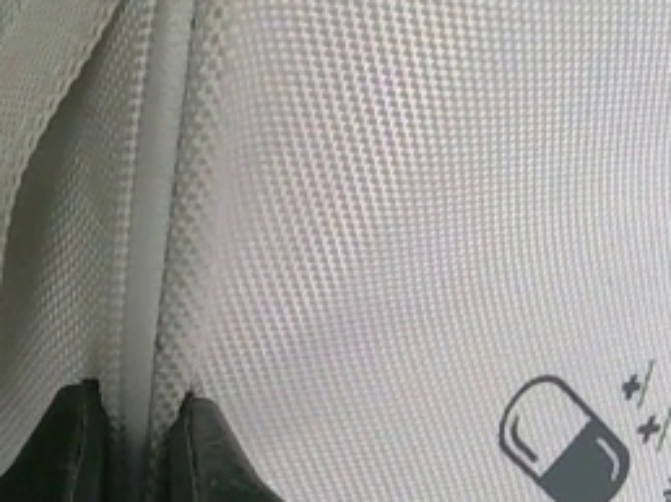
Checking the surface at (430, 446) against the surface at (308, 237), the one with less depth is the surface at (308, 237).
Looking through the camera, the surface at (139, 79) is about 11.3cm away.
The surface at (261, 453) is more remote from the camera than the surface at (16, 472) by 4.5cm.
The depth at the surface at (641, 435) is 19.5cm.
As far as I can tell, the surface at (256, 308) is 13.8cm from the camera.
A straight line from the surface at (256, 308) to the surface at (261, 453) would be 2.5cm long.
